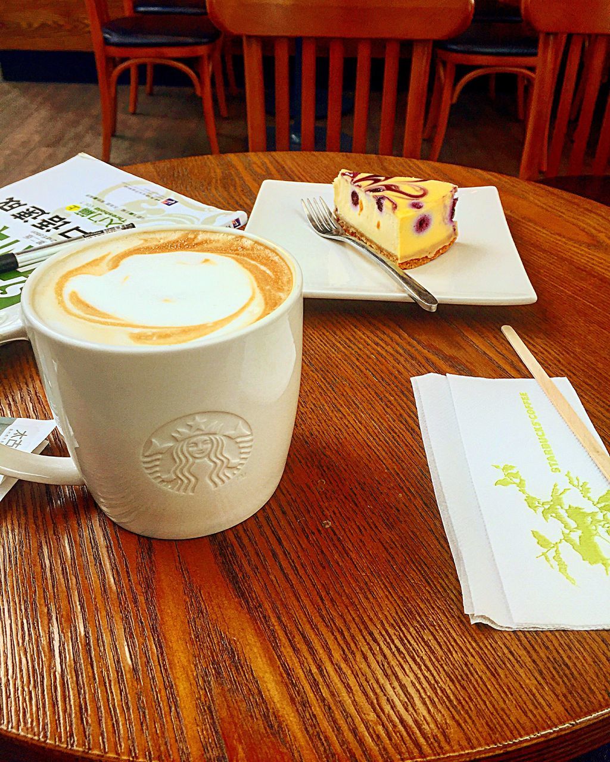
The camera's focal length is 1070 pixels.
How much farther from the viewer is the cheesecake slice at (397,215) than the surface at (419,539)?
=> 221 mm.
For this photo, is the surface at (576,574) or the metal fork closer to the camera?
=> The surface at (576,574).
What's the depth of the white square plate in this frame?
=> 599 mm.
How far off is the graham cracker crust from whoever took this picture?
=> 673 mm.
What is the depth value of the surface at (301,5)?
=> 820 mm.
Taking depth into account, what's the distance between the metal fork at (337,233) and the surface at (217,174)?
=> 114 mm.
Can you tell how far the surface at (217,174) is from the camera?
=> 715 mm.
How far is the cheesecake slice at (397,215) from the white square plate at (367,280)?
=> 92 mm.
